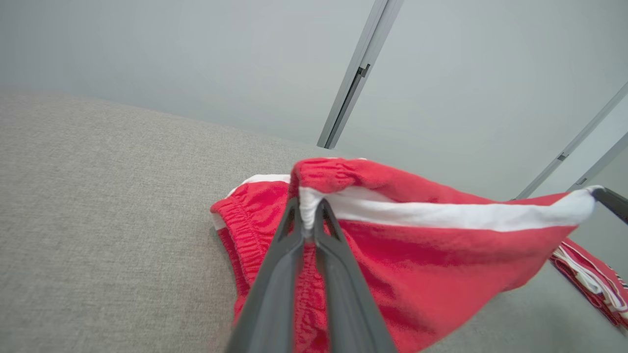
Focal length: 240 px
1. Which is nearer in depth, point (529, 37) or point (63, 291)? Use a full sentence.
In the comparison between point (529, 37) and point (63, 291), the closer to the camera is point (63, 291).
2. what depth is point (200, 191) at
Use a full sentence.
Looking through the camera, point (200, 191) is about 23.3 cm away.
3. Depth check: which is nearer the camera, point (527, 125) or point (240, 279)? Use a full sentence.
Between point (527, 125) and point (240, 279), the one more in the foreground is point (240, 279).
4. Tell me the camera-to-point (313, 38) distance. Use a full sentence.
Point (313, 38) is at a depth of 57.6 cm.
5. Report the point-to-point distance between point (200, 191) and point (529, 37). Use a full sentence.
Between point (200, 191) and point (529, 37), the distance is 97.6 cm.
